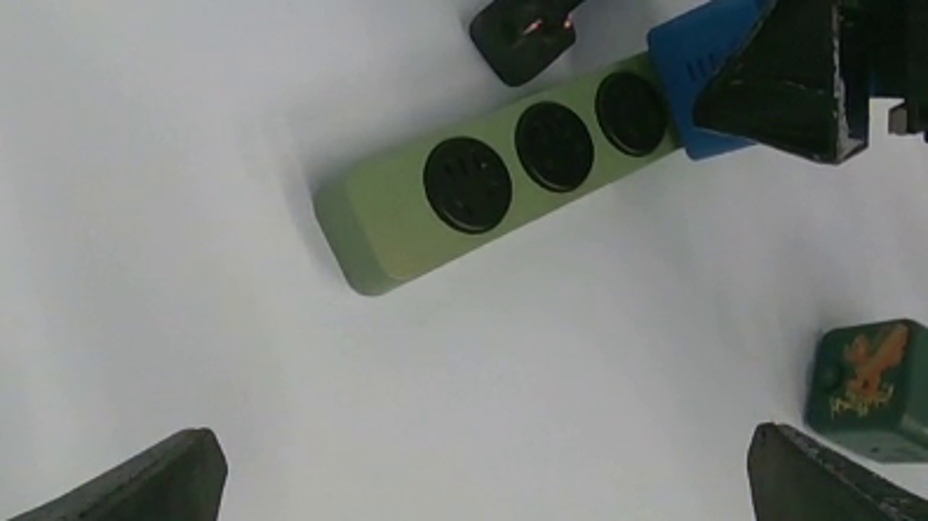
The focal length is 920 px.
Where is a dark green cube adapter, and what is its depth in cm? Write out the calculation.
Position in the image: (893, 397)
Edge pixels: (893, 322), (893, 461)
Size in pixels = 461 - 322 = 139 px
Physical size ≈ 6.9 cm
Depth = focal length * physical size / size in pixels = 920 * 6.9 / 139 = 45.7 cm
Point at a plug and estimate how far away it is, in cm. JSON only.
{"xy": [522, 29], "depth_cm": 37.6}
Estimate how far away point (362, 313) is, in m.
0.35
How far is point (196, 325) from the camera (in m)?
0.32
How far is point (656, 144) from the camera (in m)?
0.40
